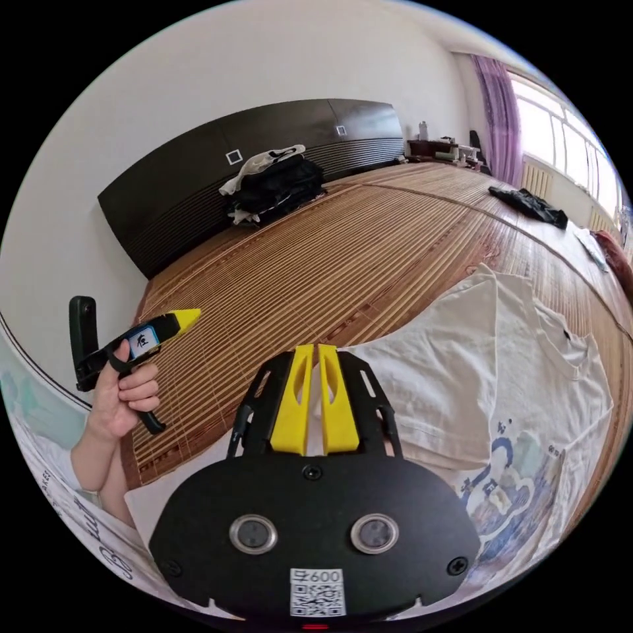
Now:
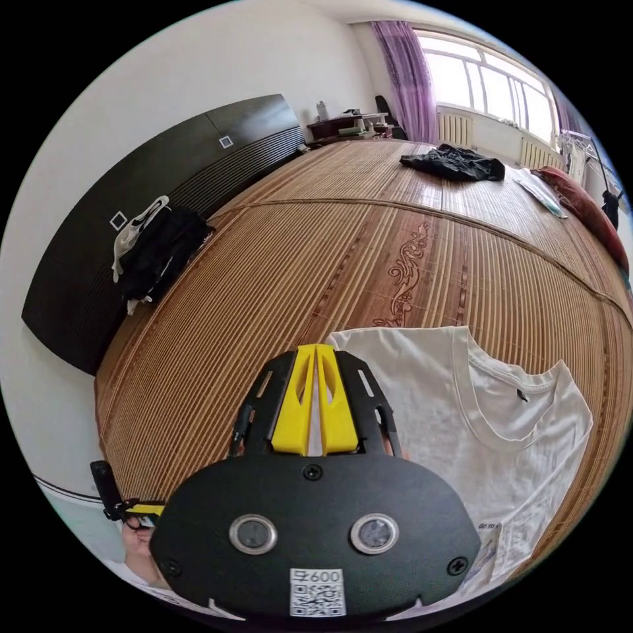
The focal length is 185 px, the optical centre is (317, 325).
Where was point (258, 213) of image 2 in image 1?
[370, 190]
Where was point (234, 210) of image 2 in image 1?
[345, 184]
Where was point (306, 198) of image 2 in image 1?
[415, 191]
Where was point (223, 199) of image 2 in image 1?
[327, 177]
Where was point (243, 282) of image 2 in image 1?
[364, 224]
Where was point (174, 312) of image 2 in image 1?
[285, 231]
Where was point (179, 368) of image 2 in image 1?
[288, 263]
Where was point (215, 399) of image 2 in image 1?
[331, 284]
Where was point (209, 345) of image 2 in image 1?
[330, 251]
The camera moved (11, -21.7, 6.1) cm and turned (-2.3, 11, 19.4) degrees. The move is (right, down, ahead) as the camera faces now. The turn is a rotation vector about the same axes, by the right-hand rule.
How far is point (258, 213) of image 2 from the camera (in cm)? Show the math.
Match in image 1: (370, 190)
Lens distortion: too large to triangulate
Estimated depth ≈ 55.4 cm
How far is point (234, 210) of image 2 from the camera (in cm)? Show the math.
Match in image 1: (345, 184)
Lens distortion: too large to triangulate
Estimated depth ≈ 67.1 cm
